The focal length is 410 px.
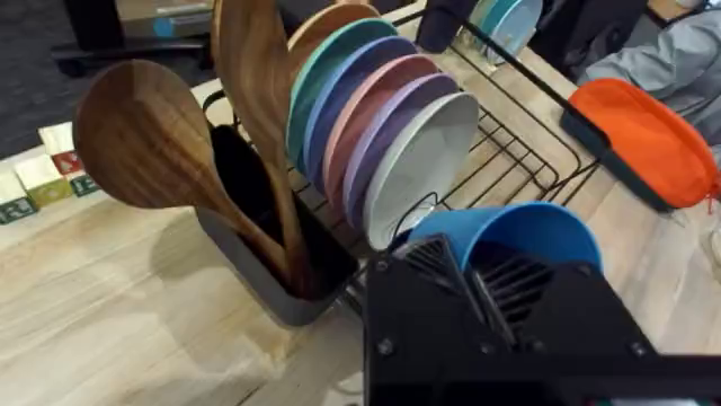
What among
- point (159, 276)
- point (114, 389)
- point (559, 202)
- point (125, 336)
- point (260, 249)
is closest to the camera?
point (260, 249)

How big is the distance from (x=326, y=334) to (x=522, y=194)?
13.15 inches

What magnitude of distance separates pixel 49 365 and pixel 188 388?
4.13 inches

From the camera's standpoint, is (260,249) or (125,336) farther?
(125,336)

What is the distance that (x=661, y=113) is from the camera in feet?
1.92

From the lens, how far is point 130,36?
132.6cm

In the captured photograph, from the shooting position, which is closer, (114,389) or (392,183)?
(114,389)

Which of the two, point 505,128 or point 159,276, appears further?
point 505,128

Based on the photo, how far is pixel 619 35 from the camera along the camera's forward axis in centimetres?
126.8

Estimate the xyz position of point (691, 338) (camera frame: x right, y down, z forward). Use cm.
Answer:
(41.8, 16.5, 51.3)

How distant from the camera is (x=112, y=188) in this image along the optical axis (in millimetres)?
198

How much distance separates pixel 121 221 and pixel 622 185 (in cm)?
67.9

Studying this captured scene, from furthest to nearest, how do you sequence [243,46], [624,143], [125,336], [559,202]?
[624,143], [559,202], [125,336], [243,46]

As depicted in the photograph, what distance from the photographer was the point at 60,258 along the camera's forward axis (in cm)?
35.7

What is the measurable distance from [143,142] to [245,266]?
0.449 ft

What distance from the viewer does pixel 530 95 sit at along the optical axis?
2.242 feet

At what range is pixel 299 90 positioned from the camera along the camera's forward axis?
359 millimetres

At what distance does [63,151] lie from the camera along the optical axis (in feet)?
1.14

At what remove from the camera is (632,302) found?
516 mm

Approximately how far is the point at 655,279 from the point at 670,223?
125mm

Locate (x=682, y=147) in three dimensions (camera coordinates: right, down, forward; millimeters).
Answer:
(459, -85, 579)

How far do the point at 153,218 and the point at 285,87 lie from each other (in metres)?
0.21

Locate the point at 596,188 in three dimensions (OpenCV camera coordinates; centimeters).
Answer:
(35.7, -2.7, 61.1)
